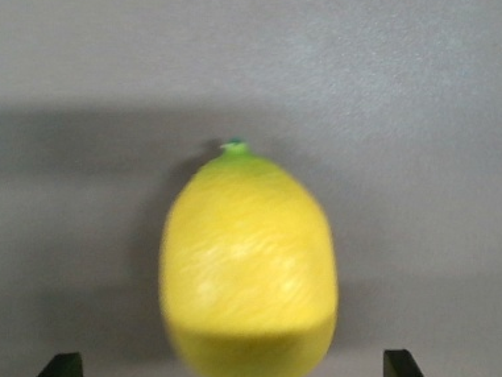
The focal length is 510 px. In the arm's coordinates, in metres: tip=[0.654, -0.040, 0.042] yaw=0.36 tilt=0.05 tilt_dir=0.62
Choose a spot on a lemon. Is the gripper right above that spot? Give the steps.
Lemon: pixel (248, 288)
Going straight down, the gripper lands at: (234, 357)
Error right in the picture ≈ 0.004 m
Error up in the picture ≈ 0.027 m
Picture right, in the arm's axes = (cos(yaw), sin(yaw)) = (cos(0.36), sin(0.36)) = (0.936, 0.352)
Picture up, in the arm's axes = (-sin(yaw), cos(yaw)) = (-0.352, 0.936)
Move = error right · picture right + error up · picture up = 0.004 · (0.936, 0.352) + 0.027 · (-0.352, 0.936) = (-0.006, 0.027) m
Target = tip + move = (0.654, -0.040) + (-0.006, 0.027) = (0.648, -0.013) m
Length of the move = √((-0.006)² + 0.027²) = 0.028 m
Lined up (within 0.02 m)? 0.028 ≥ 0.02, so no
